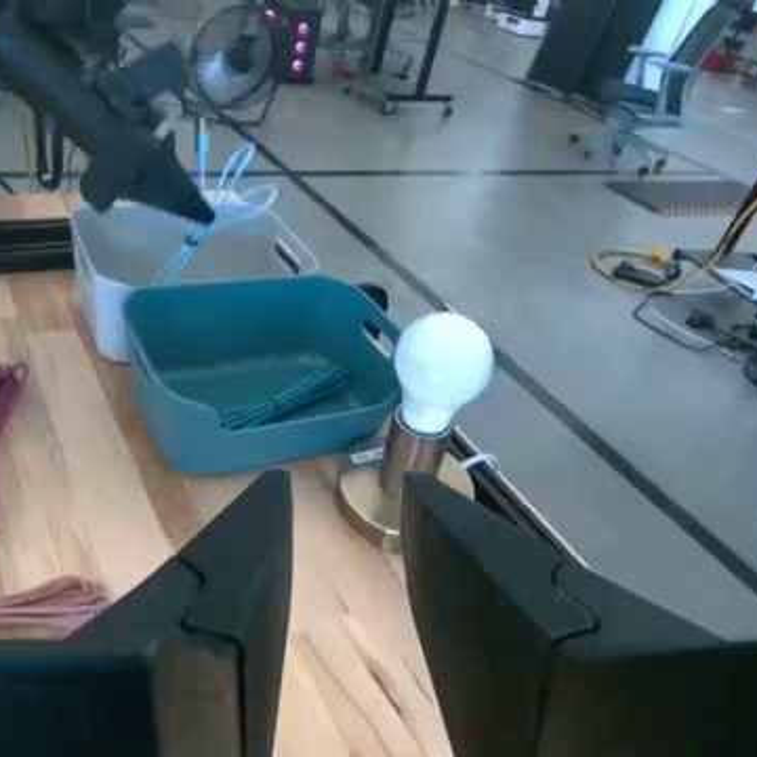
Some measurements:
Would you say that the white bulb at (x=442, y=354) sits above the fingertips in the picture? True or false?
True.
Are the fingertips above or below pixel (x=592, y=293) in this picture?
The fingertips appear below pixel (x=592, y=293) in the picture.
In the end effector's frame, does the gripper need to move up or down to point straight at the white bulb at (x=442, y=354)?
It's down.
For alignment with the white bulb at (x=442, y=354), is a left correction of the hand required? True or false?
False
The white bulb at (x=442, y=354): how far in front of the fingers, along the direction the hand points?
11.1 in more.
